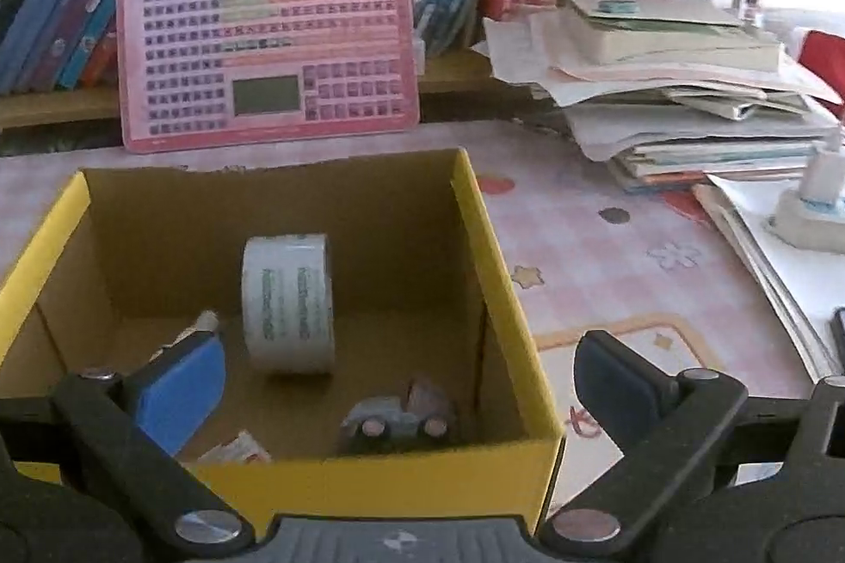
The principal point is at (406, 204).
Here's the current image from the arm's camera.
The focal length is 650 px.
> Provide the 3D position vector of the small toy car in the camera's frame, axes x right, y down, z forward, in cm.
(0.1, 11.0, 29.2)
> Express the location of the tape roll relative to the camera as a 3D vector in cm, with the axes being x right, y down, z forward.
(-5.4, 6.0, 32.9)
